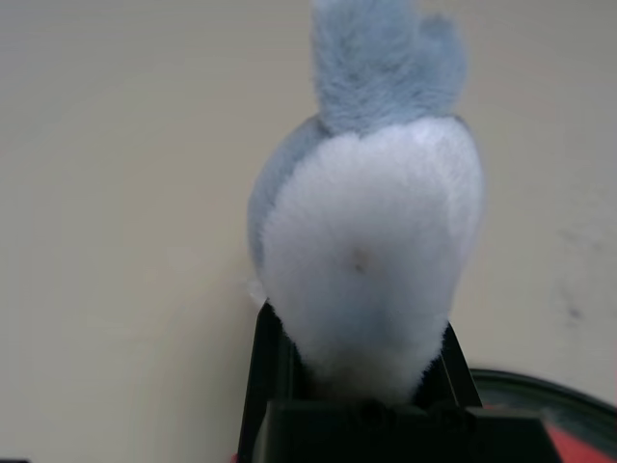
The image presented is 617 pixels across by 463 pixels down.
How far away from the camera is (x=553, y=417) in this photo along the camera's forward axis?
6.50 inches

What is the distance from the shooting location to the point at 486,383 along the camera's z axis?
6.84 inches

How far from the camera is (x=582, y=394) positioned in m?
0.171

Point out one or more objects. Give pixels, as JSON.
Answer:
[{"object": "fluffy toy", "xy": [371, 261]}]

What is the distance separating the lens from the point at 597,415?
6.52 inches

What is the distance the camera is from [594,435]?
0.161 meters
